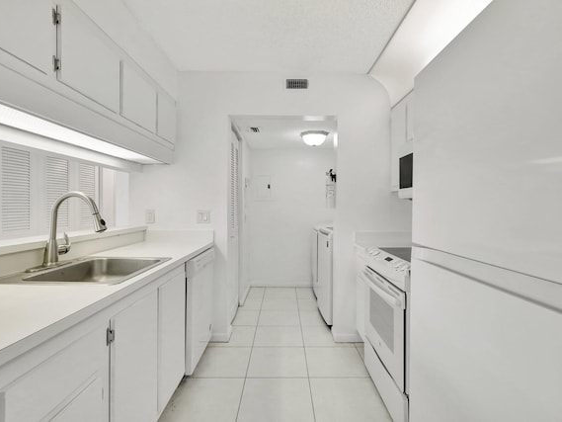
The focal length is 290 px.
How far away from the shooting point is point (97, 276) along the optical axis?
1754 mm

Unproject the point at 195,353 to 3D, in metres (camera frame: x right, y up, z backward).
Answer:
(-0.59, -0.97, -2.02)

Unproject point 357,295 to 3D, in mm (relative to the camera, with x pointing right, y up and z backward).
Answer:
(652, -719, -2516)

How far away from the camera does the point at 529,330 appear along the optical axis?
2.05ft

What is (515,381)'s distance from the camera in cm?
66

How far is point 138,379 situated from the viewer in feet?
4.22

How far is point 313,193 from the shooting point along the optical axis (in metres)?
4.73

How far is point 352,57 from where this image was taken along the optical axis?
2.32 meters

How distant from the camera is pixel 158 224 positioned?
2569mm

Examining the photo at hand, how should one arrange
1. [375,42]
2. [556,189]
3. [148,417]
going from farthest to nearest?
[375,42] → [148,417] → [556,189]

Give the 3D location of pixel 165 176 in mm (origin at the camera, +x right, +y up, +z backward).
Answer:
(-1001, 300, -2568)

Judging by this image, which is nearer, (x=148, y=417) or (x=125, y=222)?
(x=148, y=417)

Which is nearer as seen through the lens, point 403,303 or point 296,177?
point 403,303

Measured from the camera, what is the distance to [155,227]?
2.57 m

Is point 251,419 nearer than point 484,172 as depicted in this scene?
No

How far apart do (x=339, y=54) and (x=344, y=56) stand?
5 cm

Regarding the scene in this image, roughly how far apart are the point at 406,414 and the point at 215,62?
8.82 feet

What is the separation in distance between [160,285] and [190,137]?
1478 mm

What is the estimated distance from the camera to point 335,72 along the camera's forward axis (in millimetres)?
2559

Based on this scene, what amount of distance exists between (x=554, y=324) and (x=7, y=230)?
421 cm

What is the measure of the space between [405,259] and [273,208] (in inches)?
118

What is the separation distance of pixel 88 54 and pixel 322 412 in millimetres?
2255

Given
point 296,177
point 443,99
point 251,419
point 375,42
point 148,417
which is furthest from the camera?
point 296,177
